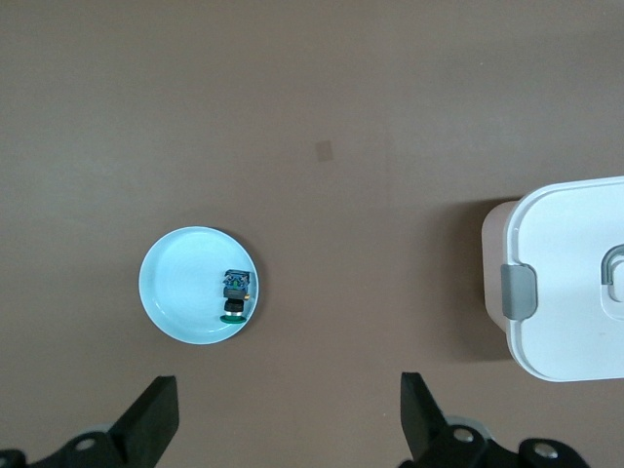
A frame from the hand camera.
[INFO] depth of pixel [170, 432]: 14 centimeters.
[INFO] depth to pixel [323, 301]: 60 centimeters.
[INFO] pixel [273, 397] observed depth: 61 centimeters.
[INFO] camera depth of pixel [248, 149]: 57 centimeters.
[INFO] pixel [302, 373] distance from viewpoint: 61 centimeters.
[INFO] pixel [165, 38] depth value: 56 centimeters.
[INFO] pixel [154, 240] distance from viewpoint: 59 centimeters.
